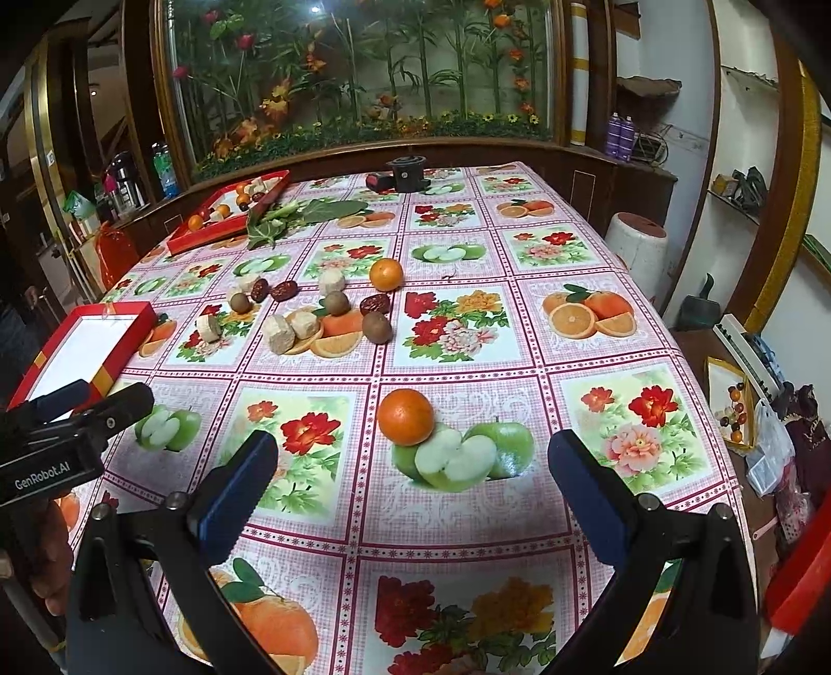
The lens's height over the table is 6.9 inches.
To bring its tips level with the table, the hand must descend 2.4 inches.
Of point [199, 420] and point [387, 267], point [199, 420] is lower.
